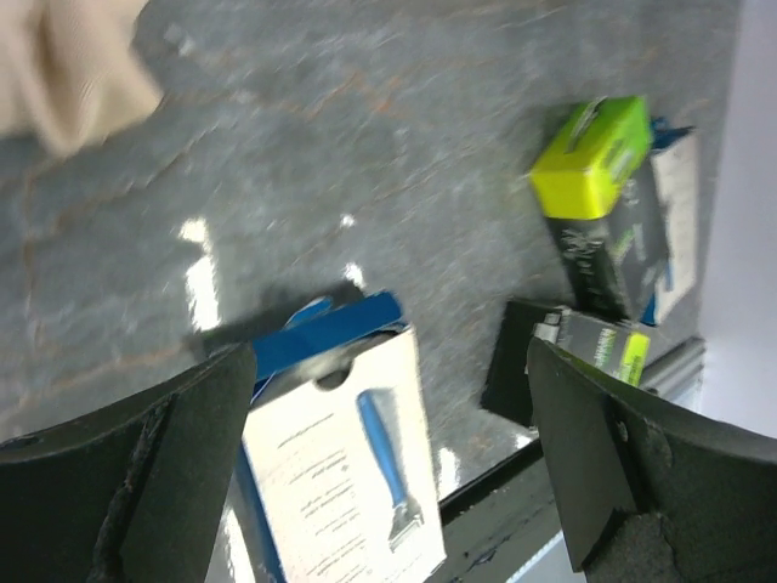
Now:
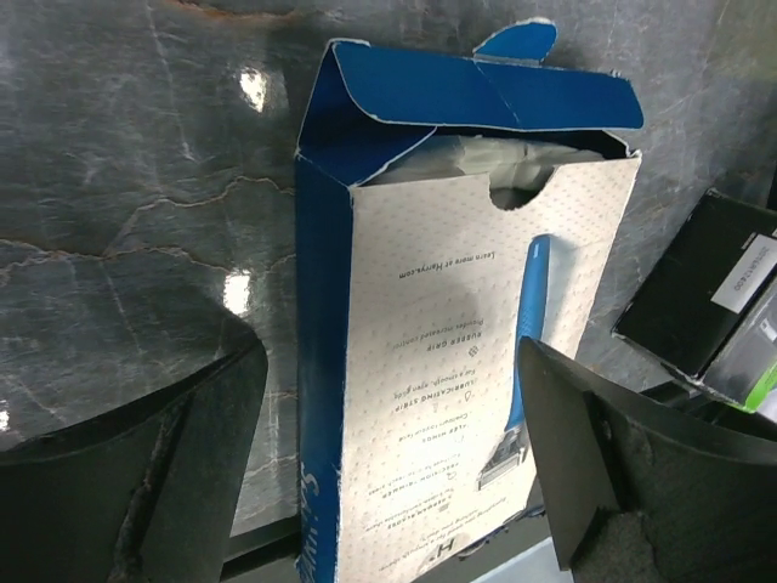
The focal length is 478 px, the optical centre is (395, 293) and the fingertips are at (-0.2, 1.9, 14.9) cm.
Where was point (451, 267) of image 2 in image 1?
[309, 430]
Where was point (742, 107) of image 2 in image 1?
[504, 245]
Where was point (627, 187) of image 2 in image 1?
[409, 347]
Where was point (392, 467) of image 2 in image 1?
[317, 553]
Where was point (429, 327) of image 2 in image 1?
[308, 465]
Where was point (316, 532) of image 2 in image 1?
out of view
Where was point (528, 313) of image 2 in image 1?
[374, 435]
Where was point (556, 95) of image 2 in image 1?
[341, 324]
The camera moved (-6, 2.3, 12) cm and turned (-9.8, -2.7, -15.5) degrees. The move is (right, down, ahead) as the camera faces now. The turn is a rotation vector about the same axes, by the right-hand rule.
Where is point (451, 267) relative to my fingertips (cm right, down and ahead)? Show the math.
Same point in image 1: (309, 430)
Lens distortion: small
Corrected for the turn = (309, 430) rotated by (9.8, 2.7, 15.5) degrees = (313, 321)
Parallax in x = 313 − 451 = -138 px
Pixels from centre = 313 − 395 = -82 px
Depth = (focal length × move right − pixels from centre × move ahead) / parallax = (478 × (-6) − (-82) × 12) / (-138) = (-2868 − (-984)) / (-138) = -1884 / (-138) = 13.7 cm
Right of the camera = (x − centre x) × depth / focal length = (451 − 395) × 13.7 / 478 = 1.6 cm
Down from the camera = (y − centre y) × depth / focal length = (267 − 293) × 13.7 / 478 = -0.7 cm
From the fingertips = (right, down, depth) − fingertips = (1.6, -0.7, 13.7) − (-0.2, 1.9, 14.9) = (1.8, -2.6, -1.2) cm
Between the fingers? no
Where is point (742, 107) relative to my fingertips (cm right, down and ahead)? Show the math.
Same point in image 1: (504, 245)
Lens distortion: small
Corrected for the turn = (504, 245) rotated by (9.8, 2.7, 15.5) degrees = (552, 196)
Parallax in x = 552 − 742 = -190 px
Pixels from centre = 552 − 395 = 157 px
Depth = (focal length × move right − pixels from centre × move ahead) / parallax = (478 × (-6) − 157 × 12) / (-190) = (-2868 − 1884) / (-190) = -4752 / (-190) = 25.0 cm
Right of the camera ≈ 18.4 cm
Down from the camera ≈ -9.9 cm
From the fingertips = (right, down, depth) − fingertips = (18.4, -9.9, 25.0) − (-0.2, 1.9, 14.9) = (18.6, -11.8, 10.1) cm
Between the fingers? no
